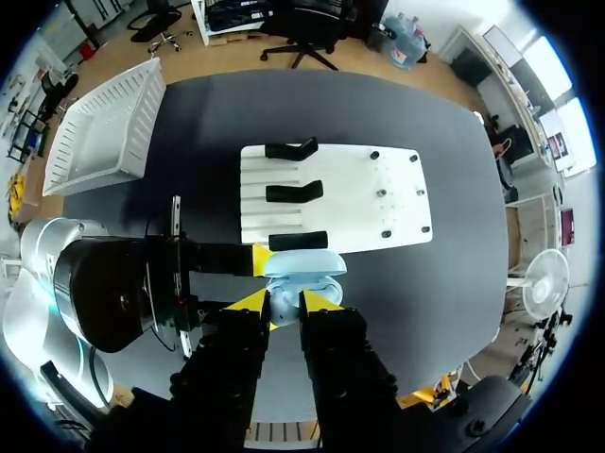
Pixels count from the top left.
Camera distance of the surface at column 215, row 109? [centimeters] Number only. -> 28.5
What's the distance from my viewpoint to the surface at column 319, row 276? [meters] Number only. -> 0.113
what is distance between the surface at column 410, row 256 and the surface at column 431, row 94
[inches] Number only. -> 15.9
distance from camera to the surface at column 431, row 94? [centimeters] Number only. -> 32.9
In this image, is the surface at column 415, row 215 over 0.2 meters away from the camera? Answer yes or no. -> Yes.
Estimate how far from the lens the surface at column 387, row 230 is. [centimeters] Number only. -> 26.9
